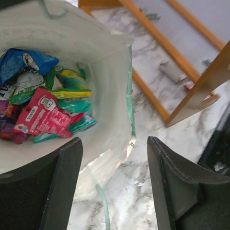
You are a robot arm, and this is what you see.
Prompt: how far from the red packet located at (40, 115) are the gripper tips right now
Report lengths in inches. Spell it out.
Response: Nine inches

